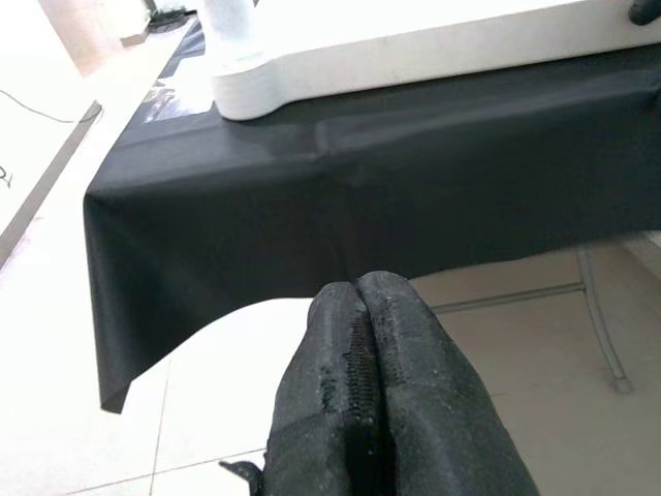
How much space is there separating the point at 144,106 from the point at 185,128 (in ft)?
0.262

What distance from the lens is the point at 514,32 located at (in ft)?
0.969

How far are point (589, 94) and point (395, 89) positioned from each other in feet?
0.425

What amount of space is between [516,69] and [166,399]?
3.203ft

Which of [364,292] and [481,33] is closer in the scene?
[364,292]

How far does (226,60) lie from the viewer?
1.030 feet

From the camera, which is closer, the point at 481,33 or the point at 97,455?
the point at 481,33

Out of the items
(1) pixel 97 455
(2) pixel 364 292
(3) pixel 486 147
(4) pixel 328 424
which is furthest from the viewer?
(1) pixel 97 455

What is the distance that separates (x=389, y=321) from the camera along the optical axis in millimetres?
72

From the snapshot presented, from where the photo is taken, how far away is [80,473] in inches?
34.63

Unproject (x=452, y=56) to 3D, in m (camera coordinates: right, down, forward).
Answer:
(0.087, -0.137, 0.303)

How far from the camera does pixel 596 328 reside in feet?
2.724

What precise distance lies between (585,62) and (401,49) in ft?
0.435

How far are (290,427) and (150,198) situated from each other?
9.98 inches

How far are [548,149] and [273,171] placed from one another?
7.29 inches

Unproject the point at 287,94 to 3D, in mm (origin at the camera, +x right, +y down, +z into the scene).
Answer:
(-35, -115, 319)

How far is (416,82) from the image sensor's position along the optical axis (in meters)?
0.319

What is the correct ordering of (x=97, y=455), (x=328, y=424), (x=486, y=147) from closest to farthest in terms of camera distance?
(x=328, y=424) → (x=486, y=147) → (x=97, y=455)

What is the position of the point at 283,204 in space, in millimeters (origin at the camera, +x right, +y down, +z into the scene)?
(-34, -29, 288)

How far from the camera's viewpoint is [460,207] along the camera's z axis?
30.0cm

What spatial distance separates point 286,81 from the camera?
12.38 inches

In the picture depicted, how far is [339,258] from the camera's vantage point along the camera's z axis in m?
0.320

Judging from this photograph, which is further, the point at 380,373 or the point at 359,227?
the point at 359,227
